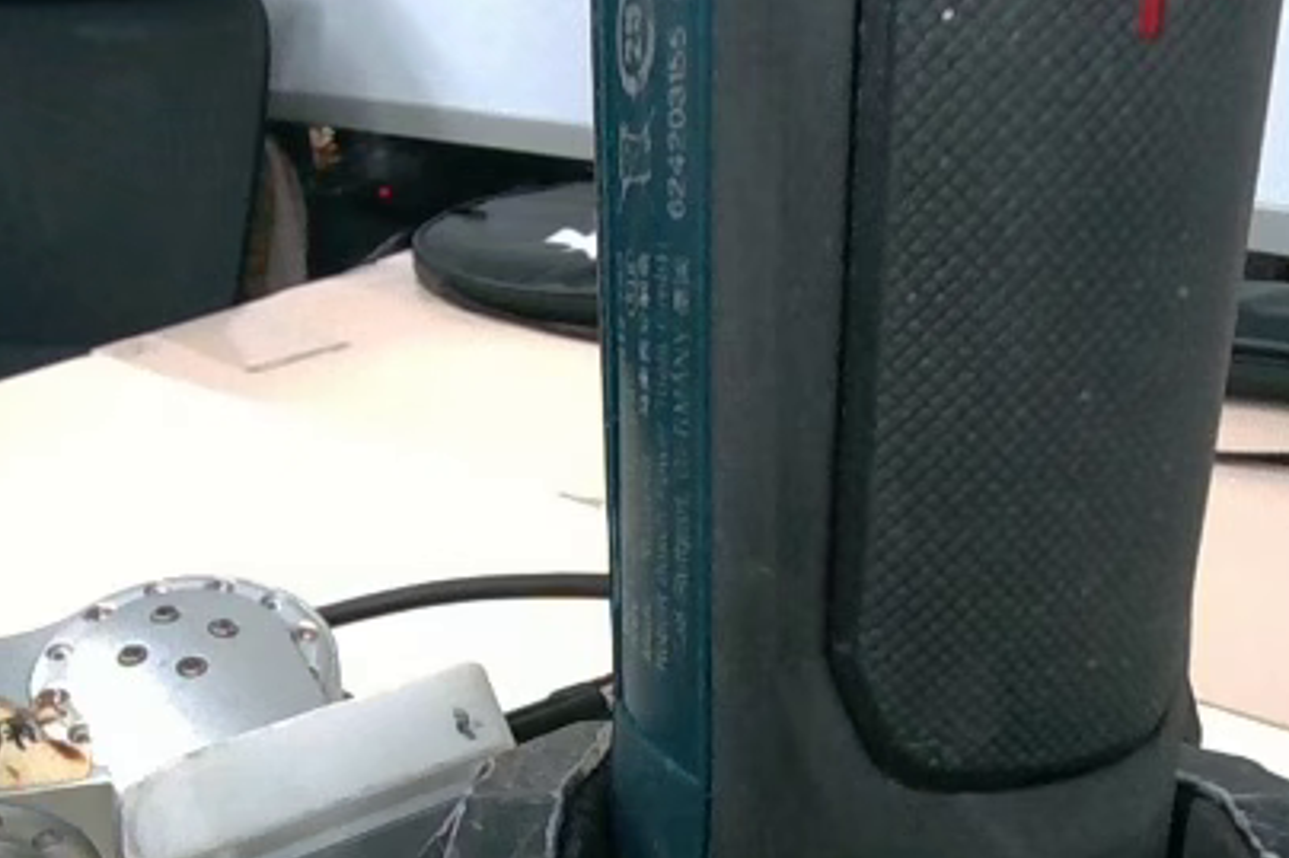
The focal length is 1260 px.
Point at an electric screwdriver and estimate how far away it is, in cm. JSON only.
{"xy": [936, 113], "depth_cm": 5.8}
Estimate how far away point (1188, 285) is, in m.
0.07
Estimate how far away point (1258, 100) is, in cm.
6.5
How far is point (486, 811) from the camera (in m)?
0.07
